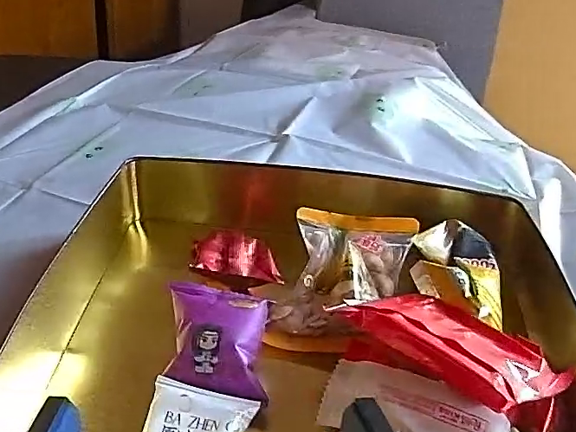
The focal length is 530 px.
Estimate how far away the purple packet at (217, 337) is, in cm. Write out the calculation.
Physical size ≈ 5.2 cm
Edge pixels: (215, 392), (220, 290)
Apparent size = √((220 - 215)² + (392 - 290)²) = 102 px
Depth = focal length × physical size / apparent size = 530 × 5.2 / 102 = 27.0 cm
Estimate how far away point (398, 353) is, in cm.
23.3
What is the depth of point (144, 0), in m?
1.27
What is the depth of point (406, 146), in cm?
47.1
